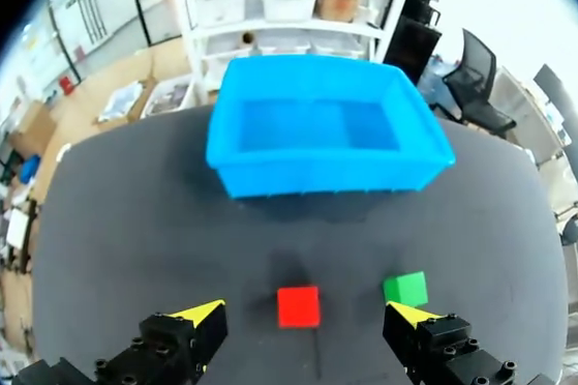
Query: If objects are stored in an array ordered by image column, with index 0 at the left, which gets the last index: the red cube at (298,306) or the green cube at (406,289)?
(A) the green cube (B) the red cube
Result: (A)
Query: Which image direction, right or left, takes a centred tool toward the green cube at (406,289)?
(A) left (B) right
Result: (B)
